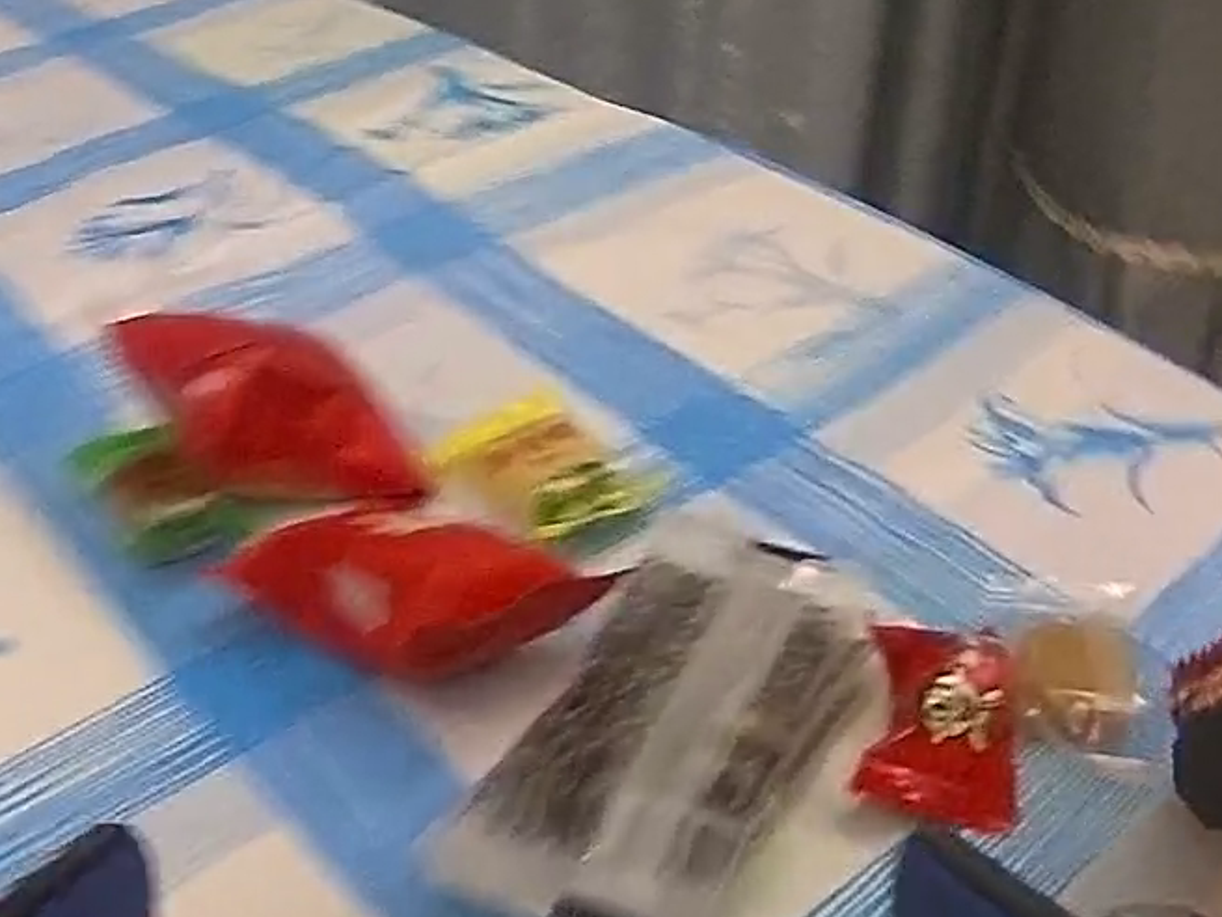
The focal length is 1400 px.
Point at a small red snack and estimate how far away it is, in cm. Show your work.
Pixel: (267, 410)
Opposite edges: (265, 496), (270, 325)
Apparent size = sqrt((270 - 265)^2 + (496 - 325)^2) = 171 px
Actual size ≈ 3.3 cm
Depth = focal length * actual size / apparent size = 1400 * 3.3 / 171 = 27.0 cm
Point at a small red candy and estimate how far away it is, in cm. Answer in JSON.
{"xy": [939, 763], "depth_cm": 21.4}
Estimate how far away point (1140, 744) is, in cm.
22.9
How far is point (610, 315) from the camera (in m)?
0.339
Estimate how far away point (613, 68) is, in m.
1.113
